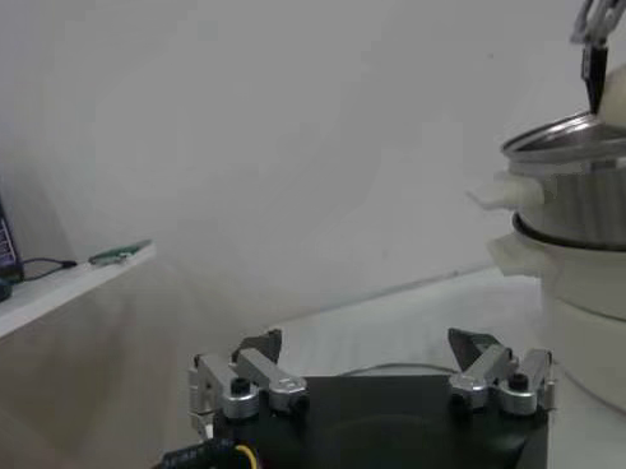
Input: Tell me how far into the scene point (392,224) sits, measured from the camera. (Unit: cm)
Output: ~69.2cm
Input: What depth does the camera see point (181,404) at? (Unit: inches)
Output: ~33.6in
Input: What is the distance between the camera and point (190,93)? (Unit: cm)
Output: ~69.6cm
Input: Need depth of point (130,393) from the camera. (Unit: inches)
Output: ~34.2in
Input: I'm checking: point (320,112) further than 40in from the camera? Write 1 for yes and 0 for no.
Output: 0
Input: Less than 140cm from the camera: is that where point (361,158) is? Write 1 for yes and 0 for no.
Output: 1
